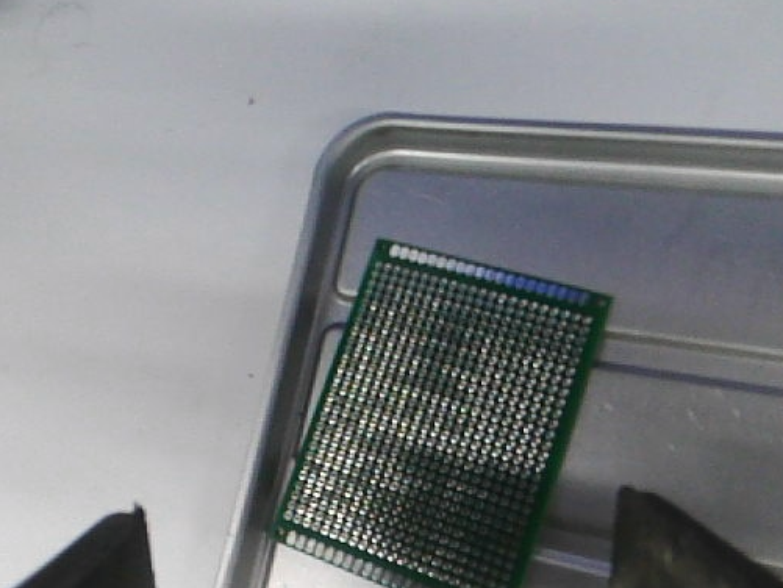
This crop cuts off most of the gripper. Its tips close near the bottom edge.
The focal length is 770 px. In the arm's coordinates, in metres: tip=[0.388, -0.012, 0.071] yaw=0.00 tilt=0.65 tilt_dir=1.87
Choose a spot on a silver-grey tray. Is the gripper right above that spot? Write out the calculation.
Silver-grey tray: at (727, 405)
Spot straight below the gripper: (445, 558)
Gap right in the picture ≈ 0.063 m
Gap up in the picture ≈ 0.032 m
Picture right, in the arm's axes = (cos(yaw), sin(yaw)) = (cos(0.00), sin(0.00)) = (1.000, 0.000)
Picture up, in the arm's axes = (-sin(yaw), cos(yaw)) = (0.000, 1.000)
Move = gap right * picture right + gap up * picture up = 0.063 * (1.000, 0.000) + 0.032 * (0.000, 1.000) = (0.063, 0.032) m
Target = tip + move = (0.388, -0.012) + (0.063, 0.032) = (0.451, 0.020) m
Length of the move = sqrt(0.063^2 + 0.032^2) = 0.071 m
Lined up (within 0.02 m)? 0.071 >= 0.02, so no
